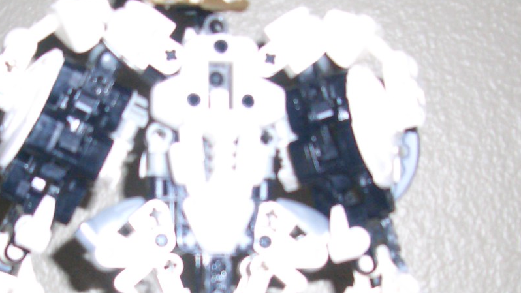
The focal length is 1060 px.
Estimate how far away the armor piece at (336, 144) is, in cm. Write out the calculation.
Opposite edges: (307, 69), (364, 226)
Physical size ≈ 5.1 cm
Apparent size = √((364 − 307)² + (226 − 69)²) = 167 px
Depth = focal length × physical size / apparent size = 1060 × 5.1 / 167 = 32.4 cm
